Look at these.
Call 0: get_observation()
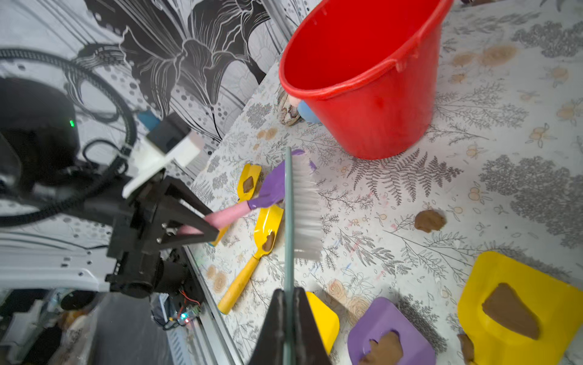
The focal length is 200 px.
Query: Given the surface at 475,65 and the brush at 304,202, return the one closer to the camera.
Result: the brush at 304,202
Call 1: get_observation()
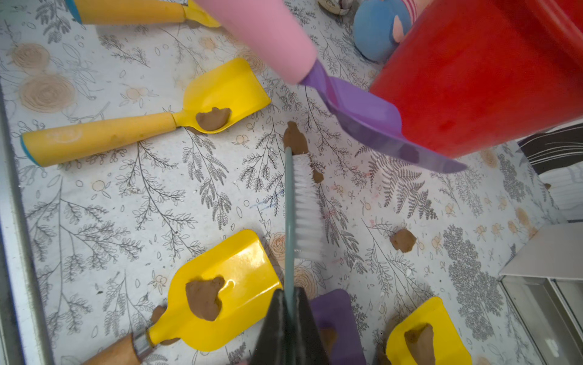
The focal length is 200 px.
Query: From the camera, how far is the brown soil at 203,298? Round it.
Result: roughly 17 centimeters
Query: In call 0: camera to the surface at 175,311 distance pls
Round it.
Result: roughly 46 centimeters
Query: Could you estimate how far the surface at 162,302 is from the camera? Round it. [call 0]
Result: roughly 51 centimeters
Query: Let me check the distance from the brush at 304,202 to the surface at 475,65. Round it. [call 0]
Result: roughly 40 centimeters
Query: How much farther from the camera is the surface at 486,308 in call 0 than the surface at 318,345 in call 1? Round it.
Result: 14 centimeters
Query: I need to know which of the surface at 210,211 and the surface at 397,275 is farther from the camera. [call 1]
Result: the surface at 397,275
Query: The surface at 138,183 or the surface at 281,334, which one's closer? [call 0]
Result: the surface at 281,334
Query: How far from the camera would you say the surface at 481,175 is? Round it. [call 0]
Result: roughly 26 centimeters
